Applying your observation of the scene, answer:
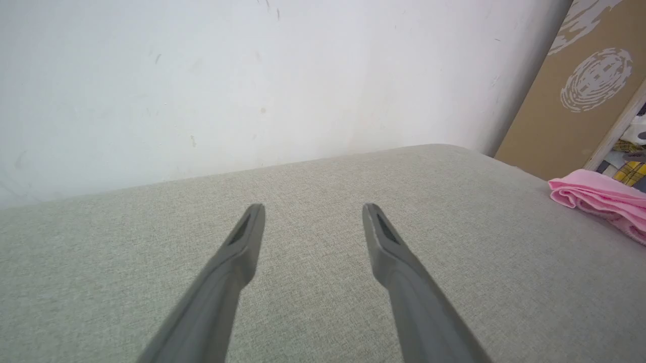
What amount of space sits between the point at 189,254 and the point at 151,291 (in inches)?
1.45

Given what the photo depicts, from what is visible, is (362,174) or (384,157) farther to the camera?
(384,157)

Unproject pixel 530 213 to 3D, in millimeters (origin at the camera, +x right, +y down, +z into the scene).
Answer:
(255, 47, 296)

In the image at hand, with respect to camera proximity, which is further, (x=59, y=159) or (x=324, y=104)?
(x=324, y=104)

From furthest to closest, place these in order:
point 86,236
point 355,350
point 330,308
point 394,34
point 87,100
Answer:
point 394,34 → point 87,100 → point 86,236 → point 330,308 → point 355,350

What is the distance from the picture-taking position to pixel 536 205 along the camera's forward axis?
0.317 m

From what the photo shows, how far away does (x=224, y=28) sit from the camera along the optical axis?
34.4cm

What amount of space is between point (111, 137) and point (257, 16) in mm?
272

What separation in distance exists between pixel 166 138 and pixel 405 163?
0.379 meters

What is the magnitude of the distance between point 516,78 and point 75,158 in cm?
113.5

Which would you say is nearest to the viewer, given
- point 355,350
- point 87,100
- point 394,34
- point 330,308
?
point 355,350

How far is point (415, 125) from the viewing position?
67.3cm

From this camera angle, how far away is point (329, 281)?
0.187 m

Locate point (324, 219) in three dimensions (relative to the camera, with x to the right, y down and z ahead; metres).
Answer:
(0.003, 0.045, 0.252)

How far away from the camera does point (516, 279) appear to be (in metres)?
0.206

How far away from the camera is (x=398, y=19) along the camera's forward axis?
0.475 m

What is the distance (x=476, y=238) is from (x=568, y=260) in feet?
0.293

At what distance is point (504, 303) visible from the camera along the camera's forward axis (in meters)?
0.186

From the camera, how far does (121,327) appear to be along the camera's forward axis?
145mm

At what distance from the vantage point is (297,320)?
0.159 m

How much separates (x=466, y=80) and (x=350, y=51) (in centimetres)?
41.3

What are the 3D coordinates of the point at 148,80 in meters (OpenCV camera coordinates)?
(-0.234, -0.128, 0.332)

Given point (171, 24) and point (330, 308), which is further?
point (171, 24)
